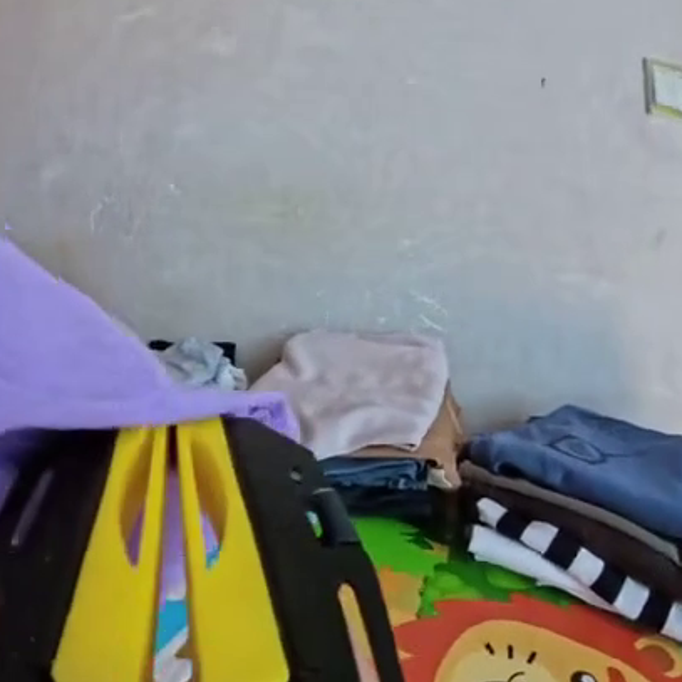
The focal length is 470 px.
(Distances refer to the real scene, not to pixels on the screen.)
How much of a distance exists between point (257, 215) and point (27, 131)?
2.810 feet

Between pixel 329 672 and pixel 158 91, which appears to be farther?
pixel 158 91

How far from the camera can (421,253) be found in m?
1.016

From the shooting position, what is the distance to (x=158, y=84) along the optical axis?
1.079 meters

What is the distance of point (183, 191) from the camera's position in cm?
112.1

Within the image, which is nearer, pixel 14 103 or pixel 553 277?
pixel 553 277

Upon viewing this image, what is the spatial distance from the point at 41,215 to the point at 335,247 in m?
0.931

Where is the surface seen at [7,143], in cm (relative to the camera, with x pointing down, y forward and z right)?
(-70.6, 122.2, -102.8)

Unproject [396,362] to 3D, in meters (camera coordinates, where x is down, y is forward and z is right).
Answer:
(0.040, 0.925, 0.107)

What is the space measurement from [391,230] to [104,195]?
2.564 feet

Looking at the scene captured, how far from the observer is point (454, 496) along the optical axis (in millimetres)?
678

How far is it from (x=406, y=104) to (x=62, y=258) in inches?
40.86

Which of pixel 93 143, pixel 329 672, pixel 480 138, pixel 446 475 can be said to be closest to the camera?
pixel 329 672

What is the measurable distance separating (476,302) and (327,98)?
1.742 feet

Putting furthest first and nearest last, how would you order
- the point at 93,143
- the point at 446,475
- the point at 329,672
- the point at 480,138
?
the point at 93,143, the point at 480,138, the point at 446,475, the point at 329,672

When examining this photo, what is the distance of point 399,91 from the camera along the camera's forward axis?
961 millimetres

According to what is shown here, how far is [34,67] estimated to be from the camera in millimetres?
1150

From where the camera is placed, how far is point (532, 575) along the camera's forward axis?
0.571 metres

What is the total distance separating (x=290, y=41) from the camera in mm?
986

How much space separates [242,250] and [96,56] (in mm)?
735

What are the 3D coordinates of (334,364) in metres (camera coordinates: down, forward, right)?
(0.044, 0.929, -0.012)

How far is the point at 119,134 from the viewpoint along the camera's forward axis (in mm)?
1133

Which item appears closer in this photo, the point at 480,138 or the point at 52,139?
the point at 480,138
